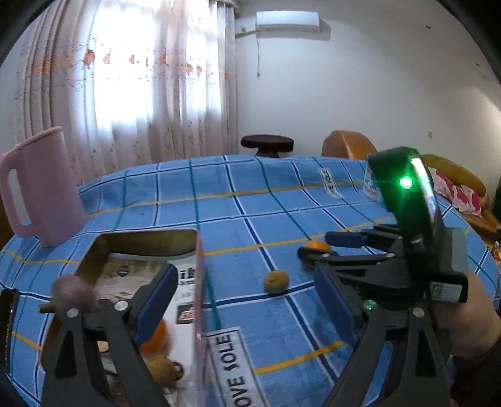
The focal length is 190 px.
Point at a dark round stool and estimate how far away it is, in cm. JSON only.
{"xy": [268, 144], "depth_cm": 193.7}
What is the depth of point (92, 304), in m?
0.111
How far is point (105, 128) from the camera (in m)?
0.789
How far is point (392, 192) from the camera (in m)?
0.091
